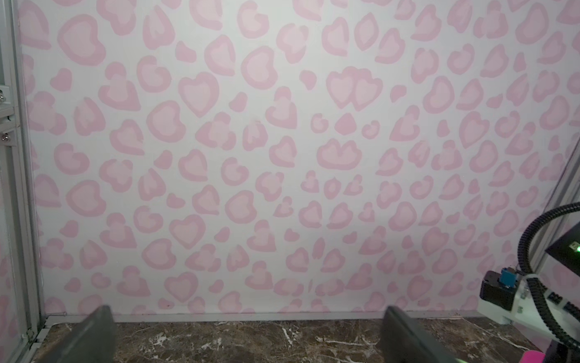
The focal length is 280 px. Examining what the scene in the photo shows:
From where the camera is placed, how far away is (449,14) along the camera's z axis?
581 millimetres

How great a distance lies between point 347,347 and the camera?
648 mm

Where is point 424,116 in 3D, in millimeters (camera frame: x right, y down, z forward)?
(280, -133, 642)

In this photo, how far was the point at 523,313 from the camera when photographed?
1.243 feet

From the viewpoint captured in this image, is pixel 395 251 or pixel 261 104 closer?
pixel 261 104

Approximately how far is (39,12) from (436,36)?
0.708 m

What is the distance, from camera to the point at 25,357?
1.445ft

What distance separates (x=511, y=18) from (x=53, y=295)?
1.075 m

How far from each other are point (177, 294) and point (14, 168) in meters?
0.388

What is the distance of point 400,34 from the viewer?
22.21 inches

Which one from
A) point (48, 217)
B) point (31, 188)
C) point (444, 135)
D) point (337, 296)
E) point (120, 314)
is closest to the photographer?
point (31, 188)

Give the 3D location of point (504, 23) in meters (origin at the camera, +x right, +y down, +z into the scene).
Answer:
(0.423, -0.300, 0.620)

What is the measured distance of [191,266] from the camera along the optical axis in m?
0.593

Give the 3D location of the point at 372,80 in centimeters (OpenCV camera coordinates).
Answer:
(16.0, -19.0, 57.9)

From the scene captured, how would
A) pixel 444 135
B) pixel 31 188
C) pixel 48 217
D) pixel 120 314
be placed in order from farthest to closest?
pixel 444 135 > pixel 120 314 > pixel 48 217 > pixel 31 188

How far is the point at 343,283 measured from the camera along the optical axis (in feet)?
2.411

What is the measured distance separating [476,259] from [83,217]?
95.4 cm

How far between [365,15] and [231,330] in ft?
2.134

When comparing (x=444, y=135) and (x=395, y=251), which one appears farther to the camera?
(x=395, y=251)

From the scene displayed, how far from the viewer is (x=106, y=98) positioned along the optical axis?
429 mm

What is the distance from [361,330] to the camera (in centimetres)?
70.4

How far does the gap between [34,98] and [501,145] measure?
961 millimetres

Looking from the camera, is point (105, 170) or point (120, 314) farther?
point (120, 314)
